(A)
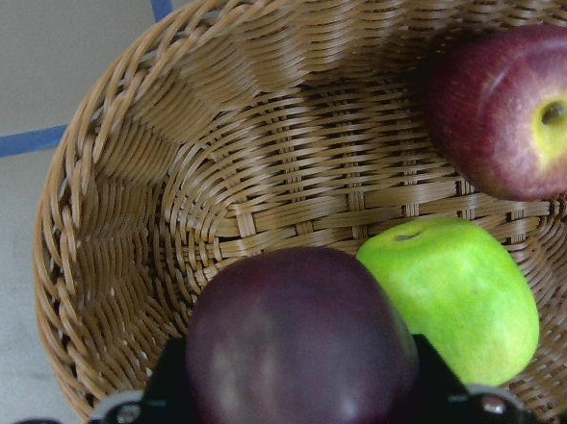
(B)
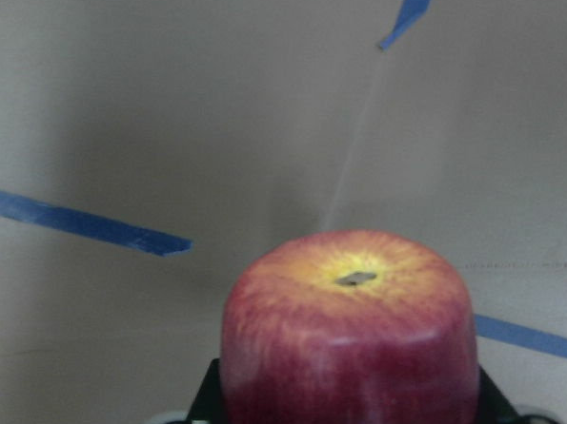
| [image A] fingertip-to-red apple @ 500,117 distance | 13.2cm |
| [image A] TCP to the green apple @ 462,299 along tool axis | 2.9cm |
